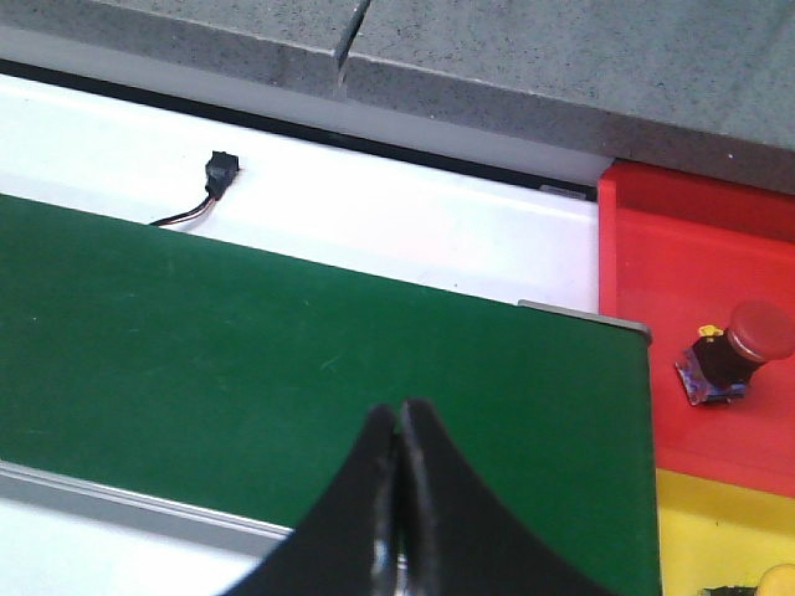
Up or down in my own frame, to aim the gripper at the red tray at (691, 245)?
Down.
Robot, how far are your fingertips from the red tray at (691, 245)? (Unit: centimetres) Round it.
44 centimetres.
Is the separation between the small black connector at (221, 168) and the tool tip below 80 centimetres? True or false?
True.
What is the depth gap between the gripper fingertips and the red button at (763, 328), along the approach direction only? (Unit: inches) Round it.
9 inches.
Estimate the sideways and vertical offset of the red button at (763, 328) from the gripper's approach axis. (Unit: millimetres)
Right 209 millimetres, down 75 millimetres.
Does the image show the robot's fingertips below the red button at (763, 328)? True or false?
True.
